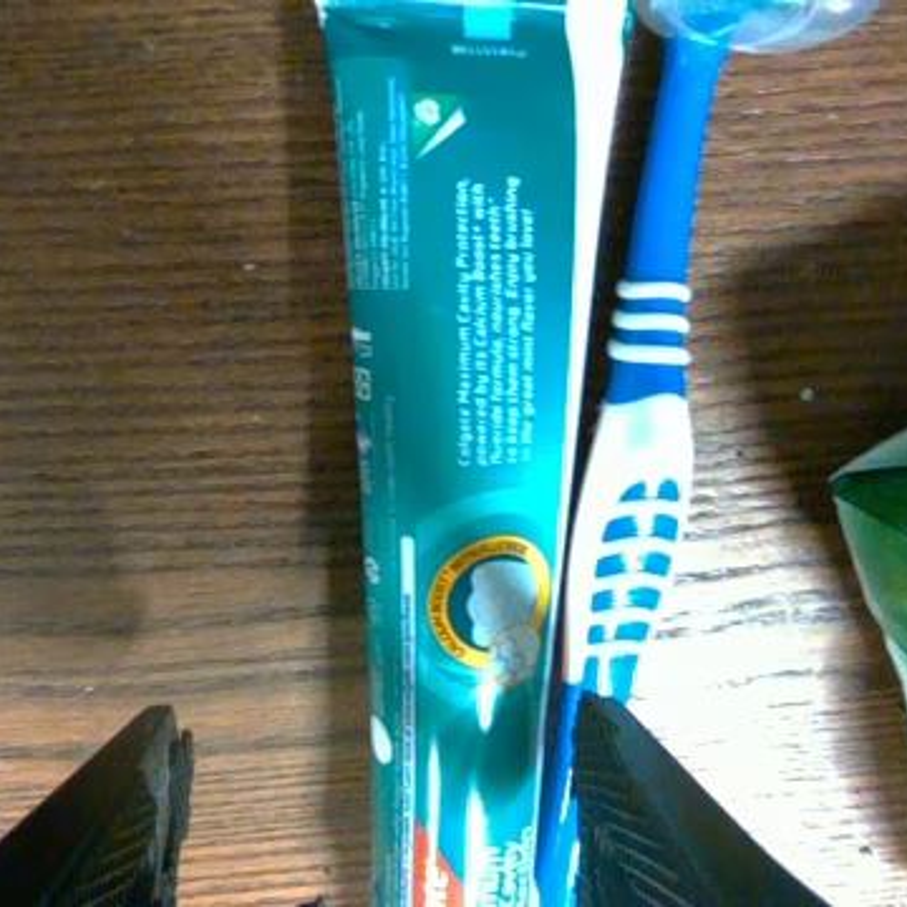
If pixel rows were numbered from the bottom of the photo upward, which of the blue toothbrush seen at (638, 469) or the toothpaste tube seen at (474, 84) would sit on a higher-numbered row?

the toothpaste tube

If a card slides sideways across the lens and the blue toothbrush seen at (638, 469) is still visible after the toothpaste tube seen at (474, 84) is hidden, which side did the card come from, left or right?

left

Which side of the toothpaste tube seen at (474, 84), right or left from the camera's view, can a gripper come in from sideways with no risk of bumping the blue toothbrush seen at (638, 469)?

left

